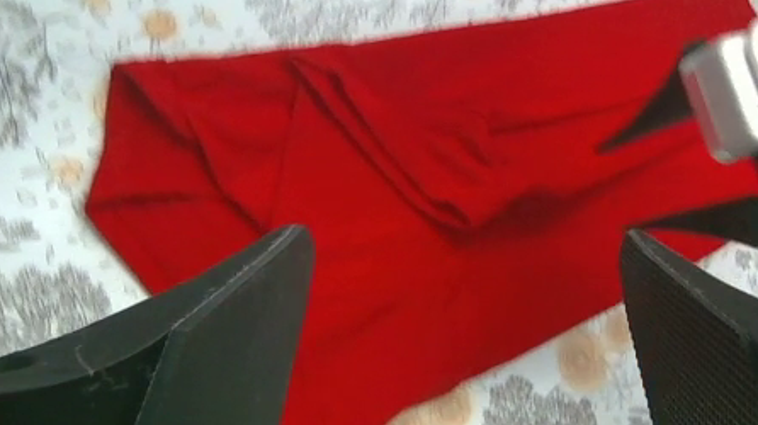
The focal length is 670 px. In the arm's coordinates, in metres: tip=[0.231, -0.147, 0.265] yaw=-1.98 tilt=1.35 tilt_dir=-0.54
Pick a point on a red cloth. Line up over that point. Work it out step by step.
Red cloth: pixel (435, 160)
Where the gripper would land: (230, 375)
Gap right in the image ~ 0.107 m
Gap up in the image ~ 0.142 m
Image right, in the arm's axes = (cos(yaw), sin(yaw)) = (cos(-1.98), sin(-1.98)) = (-0.398, -0.917)
Image up, in the arm's axes = (-sin(yaw), cos(yaw)) = (0.917, -0.398)
Move = gap right * image right + gap up * image up = 0.107 * (-0.398, -0.917) + 0.142 * (0.917, -0.398) = (0.088, -0.155) m
Goal = tip + move = (0.231, -0.147) + (0.088, -0.155) = (0.319, -0.302) m
Distance to move = sqrt(0.088**2 + (-0.155)**2) = 0.178 m
Lined up already (within 0.02 m)? 0.178 >= 0.02, so no
